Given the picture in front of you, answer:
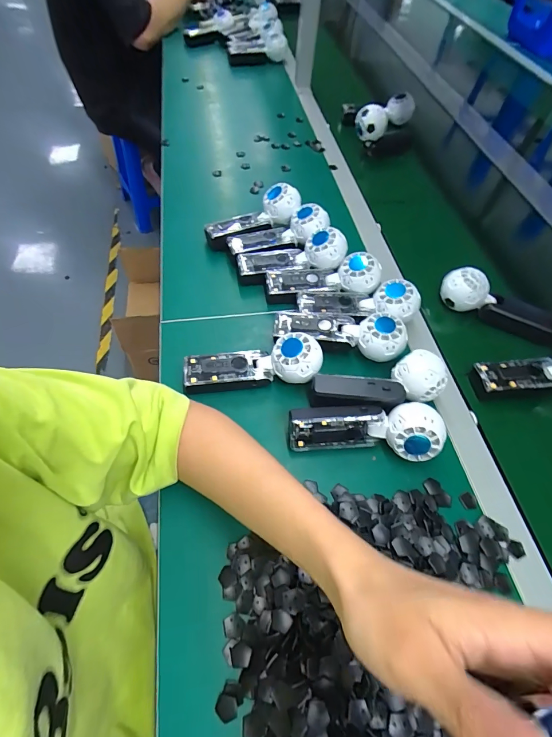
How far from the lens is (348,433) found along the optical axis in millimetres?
402

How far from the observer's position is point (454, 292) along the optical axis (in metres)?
0.53

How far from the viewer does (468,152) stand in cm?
152.3

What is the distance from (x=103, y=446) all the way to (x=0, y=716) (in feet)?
0.51

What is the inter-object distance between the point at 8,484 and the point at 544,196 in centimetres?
166.3

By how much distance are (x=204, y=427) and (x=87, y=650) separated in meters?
0.26

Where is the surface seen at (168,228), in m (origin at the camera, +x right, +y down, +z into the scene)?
(-0.268, -0.347, 0.891)

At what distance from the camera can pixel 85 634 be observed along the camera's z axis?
1.149 feet

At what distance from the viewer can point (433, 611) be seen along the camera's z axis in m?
0.17

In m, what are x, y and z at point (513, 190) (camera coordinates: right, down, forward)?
(0.834, -0.624, 1.254)

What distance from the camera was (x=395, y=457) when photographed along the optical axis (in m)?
0.42

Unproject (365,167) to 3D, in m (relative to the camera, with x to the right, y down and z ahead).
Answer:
(0.202, -0.454, 0.809)

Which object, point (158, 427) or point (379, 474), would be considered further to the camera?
point (379, 474)

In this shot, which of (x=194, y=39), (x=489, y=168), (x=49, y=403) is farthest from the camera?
(x=489, y=168)

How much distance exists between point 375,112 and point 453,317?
1.481 feet

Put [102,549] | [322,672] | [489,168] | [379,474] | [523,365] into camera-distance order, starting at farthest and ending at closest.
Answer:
[489,168] > [523,365] > [379,474] > [102,549] > [322,672]

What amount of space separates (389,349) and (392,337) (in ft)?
0.05

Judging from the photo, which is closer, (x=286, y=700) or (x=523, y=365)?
(x=286, y=700)

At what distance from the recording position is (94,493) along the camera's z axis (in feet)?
0.99

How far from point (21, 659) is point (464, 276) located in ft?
2.02

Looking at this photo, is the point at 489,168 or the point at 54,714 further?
the point at 489,168

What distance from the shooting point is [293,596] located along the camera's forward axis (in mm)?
321

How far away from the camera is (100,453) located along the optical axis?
0.28 metres
